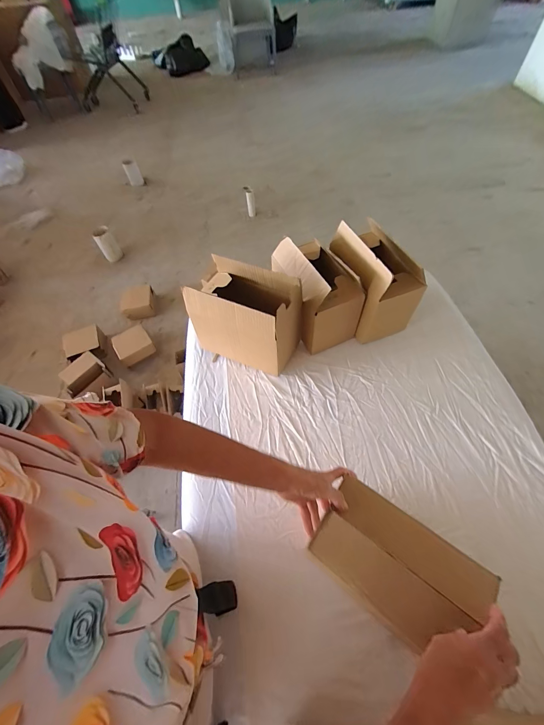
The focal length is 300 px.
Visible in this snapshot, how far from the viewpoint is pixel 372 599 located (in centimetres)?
40.8

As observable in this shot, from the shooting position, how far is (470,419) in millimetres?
687

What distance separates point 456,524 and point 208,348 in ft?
2.212

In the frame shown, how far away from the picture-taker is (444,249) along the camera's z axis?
209.1 centimetres

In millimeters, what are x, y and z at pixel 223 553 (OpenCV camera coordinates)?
(-91, 357, 567)

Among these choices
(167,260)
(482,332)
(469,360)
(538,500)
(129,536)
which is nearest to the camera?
(129,536)

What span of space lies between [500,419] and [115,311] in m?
1.906

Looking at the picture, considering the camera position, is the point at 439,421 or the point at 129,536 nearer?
the point at 129,536

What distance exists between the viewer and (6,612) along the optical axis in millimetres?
148

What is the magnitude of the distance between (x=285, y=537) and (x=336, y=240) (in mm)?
677

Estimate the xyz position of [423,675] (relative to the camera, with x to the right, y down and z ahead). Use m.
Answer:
(0.149, 0.308, 0.299)

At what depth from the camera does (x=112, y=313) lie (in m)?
1.845

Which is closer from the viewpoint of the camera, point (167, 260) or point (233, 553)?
point (233, 553)

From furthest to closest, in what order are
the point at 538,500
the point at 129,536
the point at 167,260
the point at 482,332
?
the point at 167,260
the point at 482,332
the point at 538,500
the point at 129,536

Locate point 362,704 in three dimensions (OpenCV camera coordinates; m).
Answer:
(0.133, 0.506, 0.448)

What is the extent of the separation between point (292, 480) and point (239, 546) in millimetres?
255

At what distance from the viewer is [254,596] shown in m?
0.521

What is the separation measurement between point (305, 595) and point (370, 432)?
337 millimetres

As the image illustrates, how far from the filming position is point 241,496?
24.66 inches

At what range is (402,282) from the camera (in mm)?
703

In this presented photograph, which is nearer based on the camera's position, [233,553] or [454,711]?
[454,711]

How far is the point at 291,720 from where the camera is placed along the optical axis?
45.0 centimetres

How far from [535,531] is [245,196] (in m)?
2.575
